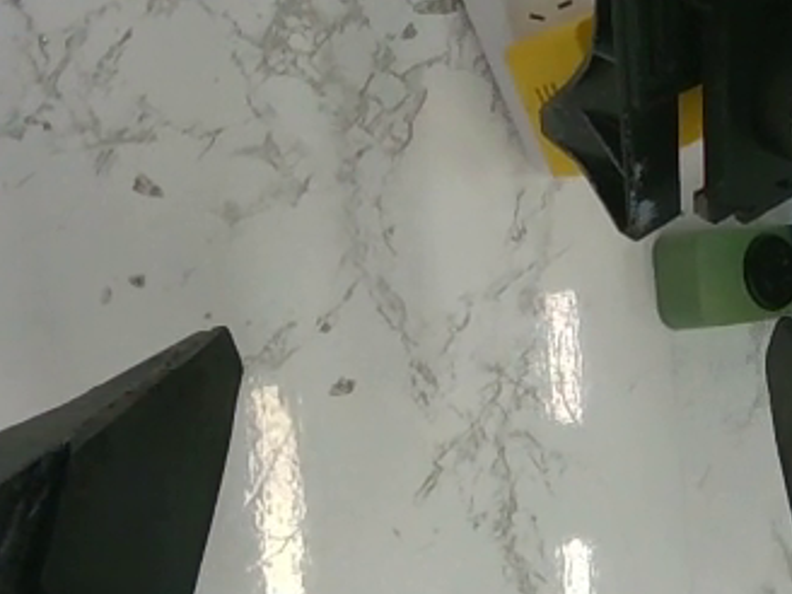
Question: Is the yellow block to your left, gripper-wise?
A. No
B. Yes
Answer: A. No

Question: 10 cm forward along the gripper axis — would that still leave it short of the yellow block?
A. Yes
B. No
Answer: A. Yes

